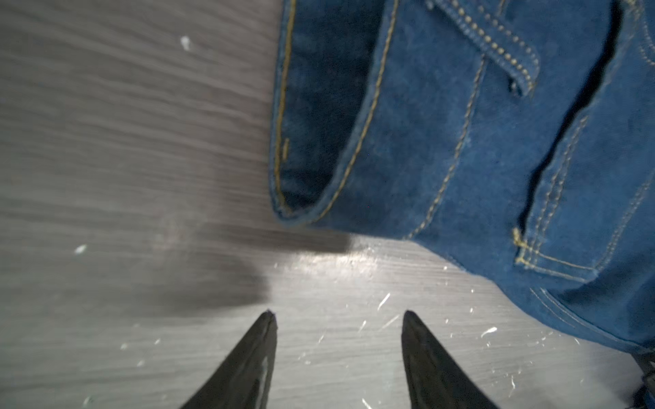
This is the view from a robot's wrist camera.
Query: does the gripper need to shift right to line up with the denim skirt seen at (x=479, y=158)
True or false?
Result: True.
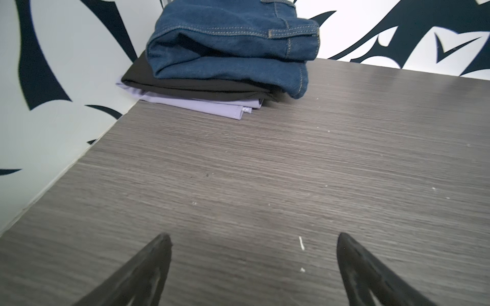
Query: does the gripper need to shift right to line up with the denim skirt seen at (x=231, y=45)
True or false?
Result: False.
